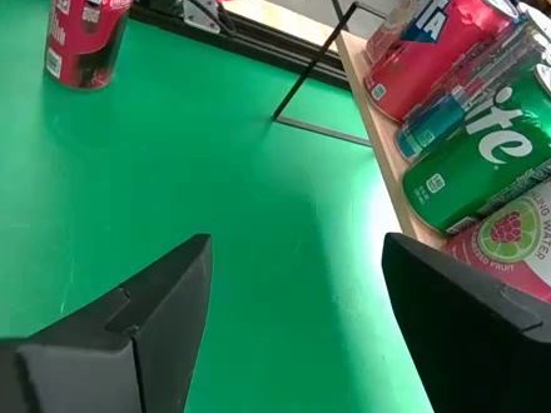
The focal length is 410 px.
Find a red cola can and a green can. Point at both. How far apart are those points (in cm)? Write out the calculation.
Red cola can: at (468, 13), depth ≈ 30.3 cm
Green can: at (530, 130), depth ≈ 23.2 cm
Offset in the image plane ≈ 9.8 cm
Depth offset = 30.3 - 23.2 = 7.1 cm
Distance = √(offset in the image plane² + depth offset²) = √(9.8² + 7.1²) = 12.1 cm
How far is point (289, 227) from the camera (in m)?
0.44
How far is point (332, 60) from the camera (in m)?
0.67
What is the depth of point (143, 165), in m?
0.40
